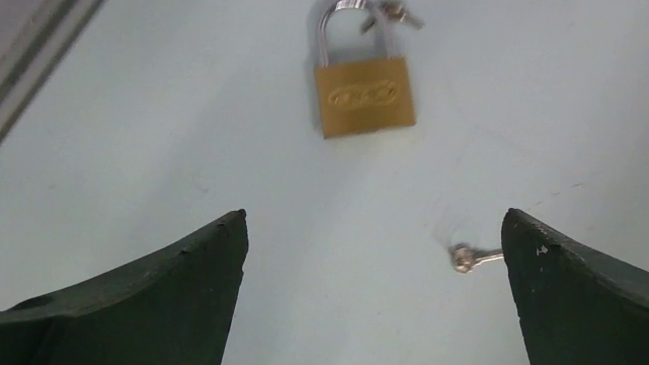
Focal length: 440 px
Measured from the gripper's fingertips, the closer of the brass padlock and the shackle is the brass padlock.
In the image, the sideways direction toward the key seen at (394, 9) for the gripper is right.
